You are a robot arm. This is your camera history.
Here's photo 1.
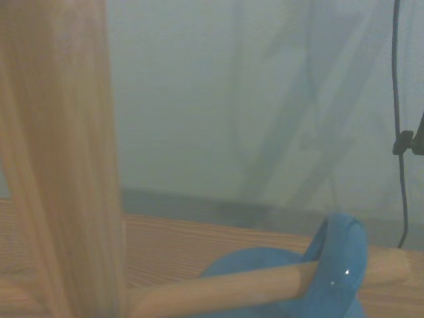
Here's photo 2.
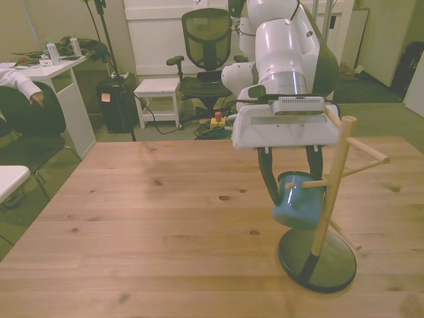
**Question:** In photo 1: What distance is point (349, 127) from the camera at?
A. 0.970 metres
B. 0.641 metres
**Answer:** B

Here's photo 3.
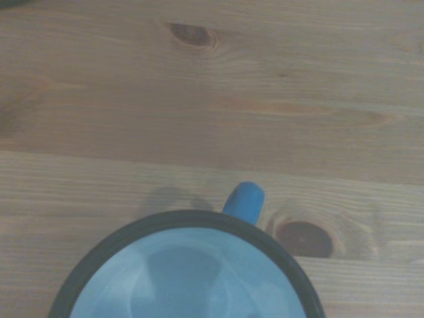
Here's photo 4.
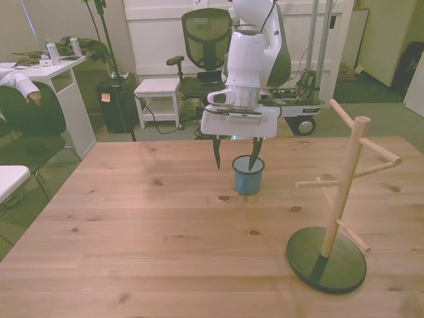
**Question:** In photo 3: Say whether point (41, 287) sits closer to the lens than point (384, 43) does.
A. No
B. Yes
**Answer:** B

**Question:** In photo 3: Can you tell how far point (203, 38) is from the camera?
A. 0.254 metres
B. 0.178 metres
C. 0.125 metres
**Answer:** A

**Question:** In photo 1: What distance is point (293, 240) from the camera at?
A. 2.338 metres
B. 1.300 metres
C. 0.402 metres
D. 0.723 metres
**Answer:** C

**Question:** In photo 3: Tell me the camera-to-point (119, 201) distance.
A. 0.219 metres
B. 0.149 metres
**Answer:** A

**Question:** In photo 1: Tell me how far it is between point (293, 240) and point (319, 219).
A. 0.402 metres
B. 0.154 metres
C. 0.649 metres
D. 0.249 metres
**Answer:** A

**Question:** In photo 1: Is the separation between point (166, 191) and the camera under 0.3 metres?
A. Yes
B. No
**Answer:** B

